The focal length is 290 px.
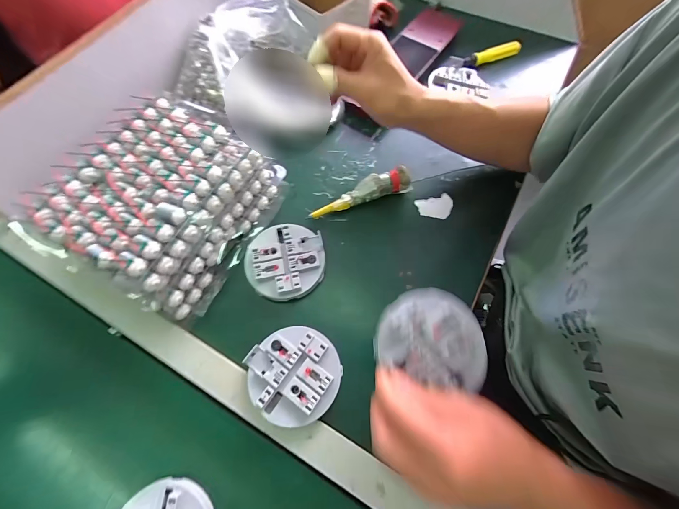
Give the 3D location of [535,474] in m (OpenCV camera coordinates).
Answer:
(0.145, 0.163, 0.214)

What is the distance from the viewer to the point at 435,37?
0.53 meters

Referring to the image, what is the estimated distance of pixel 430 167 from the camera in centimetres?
45.0

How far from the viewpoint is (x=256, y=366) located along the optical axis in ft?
1.08

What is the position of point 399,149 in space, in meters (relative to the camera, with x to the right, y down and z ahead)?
(0.097, -0.169, 0.466)

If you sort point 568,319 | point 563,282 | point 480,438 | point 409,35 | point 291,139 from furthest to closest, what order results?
point 409,35, point 291,139, point 563,282, point 568,319, point 480,438

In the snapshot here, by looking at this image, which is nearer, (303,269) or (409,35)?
(303,269)

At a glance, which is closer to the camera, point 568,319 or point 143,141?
point 568,319

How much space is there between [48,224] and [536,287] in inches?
22.06

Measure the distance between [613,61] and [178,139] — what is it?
458 mm

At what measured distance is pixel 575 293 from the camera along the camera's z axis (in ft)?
0.86

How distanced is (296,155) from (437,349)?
357 mm

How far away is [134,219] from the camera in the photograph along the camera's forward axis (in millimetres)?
319

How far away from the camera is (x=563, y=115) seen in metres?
0.31

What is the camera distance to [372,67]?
1.036 ft

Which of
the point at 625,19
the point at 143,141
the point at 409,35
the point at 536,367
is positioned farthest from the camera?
the point at 625,19

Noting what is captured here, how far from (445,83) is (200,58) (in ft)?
1.32

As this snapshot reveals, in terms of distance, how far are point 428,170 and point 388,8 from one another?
0.36 meters

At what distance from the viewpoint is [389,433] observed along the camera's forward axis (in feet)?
0.71

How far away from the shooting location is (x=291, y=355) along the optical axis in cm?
32.9

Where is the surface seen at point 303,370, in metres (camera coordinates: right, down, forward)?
(-0.041, 0.130, 0.324)

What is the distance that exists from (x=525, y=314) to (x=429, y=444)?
0.22 m

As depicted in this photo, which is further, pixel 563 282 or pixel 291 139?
pixel 291 139
